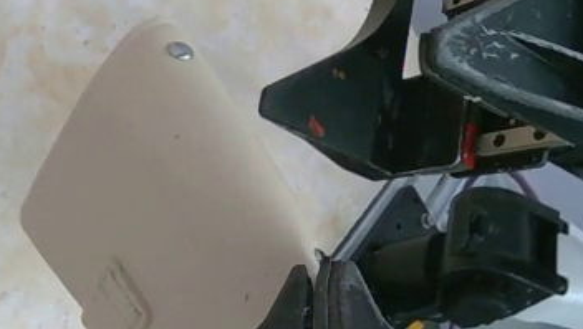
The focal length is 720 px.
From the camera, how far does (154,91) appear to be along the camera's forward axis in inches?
7.41

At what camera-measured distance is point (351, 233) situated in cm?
57.1

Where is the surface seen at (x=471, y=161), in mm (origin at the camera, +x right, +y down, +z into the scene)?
(78, -1, 306)

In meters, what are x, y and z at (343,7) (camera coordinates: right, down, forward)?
(0.047, -0.138, 0.635)

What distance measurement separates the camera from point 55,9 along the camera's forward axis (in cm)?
41.8

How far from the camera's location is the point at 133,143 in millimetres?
191

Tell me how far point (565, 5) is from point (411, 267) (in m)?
0.297

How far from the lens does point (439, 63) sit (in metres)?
0.216

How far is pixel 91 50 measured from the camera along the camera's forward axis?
429 millimetres

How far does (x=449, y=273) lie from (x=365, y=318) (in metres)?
0.375

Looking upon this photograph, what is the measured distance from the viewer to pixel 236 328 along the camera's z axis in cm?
17.3

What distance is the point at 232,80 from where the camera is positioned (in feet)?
1.673

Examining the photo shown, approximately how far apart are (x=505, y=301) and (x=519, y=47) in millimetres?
266

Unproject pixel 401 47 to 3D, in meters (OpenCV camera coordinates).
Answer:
(0.054, -0.057, 0.346)

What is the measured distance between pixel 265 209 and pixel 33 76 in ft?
0.895

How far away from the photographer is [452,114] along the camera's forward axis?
313 mm
